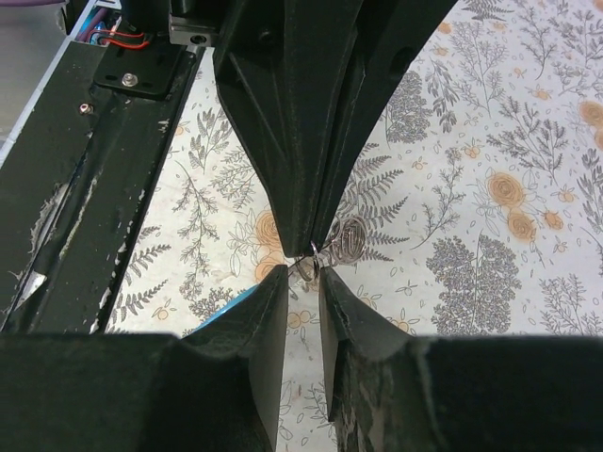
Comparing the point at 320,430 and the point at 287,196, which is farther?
the point at 320,430

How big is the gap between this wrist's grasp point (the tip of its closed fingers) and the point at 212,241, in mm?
179

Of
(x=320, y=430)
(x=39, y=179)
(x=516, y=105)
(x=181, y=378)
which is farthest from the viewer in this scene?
(x=516, y=105)

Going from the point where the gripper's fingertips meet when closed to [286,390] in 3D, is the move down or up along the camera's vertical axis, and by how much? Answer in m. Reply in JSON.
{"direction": "down", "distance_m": 0.101}

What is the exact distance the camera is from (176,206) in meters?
0.319

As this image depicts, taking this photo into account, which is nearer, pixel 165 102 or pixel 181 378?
pixel 181 378

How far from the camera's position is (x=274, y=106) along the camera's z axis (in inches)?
5.22

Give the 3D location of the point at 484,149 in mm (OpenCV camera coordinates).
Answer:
(191, -86, 390)

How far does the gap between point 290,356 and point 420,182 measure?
8.12 inches

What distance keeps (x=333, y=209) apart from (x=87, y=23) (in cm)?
40.6

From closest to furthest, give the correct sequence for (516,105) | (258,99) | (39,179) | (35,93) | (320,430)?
(258,99), (320,430), (39,179), (35,93), (516,105)

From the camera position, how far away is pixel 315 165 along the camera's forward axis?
122 millimetres

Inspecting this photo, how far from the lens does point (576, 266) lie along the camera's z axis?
1.143ft

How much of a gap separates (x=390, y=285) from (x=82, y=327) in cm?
24.4

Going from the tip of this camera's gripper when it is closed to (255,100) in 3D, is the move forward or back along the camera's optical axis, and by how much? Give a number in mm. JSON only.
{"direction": "back", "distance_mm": 18}

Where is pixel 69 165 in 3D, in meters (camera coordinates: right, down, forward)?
(-0.204, -0.056, 0.317)

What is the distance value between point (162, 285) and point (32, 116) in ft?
0.664

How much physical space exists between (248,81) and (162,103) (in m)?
0.265

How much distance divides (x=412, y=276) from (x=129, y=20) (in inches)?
14.60

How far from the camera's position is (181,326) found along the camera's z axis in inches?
11.08

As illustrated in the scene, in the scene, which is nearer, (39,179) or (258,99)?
(258,99)

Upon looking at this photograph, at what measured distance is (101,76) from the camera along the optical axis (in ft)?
1.152

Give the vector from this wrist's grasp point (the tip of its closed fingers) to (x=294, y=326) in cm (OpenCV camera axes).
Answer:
(-0.8, 5.8, 14.3)

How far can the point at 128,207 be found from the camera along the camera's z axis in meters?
0.312

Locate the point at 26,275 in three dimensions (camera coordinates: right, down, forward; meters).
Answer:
(-0.212, 0.035, 0.278)

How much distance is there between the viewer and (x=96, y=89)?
349mm

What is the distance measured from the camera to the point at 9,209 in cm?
29.4
